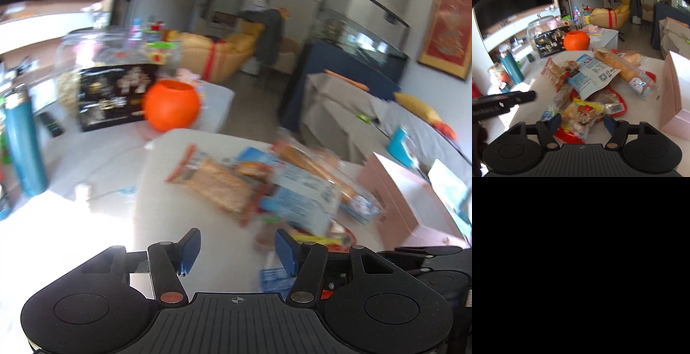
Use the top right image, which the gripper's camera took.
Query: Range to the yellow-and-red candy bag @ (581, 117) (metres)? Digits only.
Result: 0.150
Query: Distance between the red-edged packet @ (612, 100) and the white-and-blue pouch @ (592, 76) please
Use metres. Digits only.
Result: 0.058
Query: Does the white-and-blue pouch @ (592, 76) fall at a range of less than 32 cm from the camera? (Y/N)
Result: Y
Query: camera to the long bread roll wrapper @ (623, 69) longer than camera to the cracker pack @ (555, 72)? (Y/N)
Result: N
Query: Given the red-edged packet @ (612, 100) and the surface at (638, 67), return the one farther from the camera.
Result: surface at (638, 67)
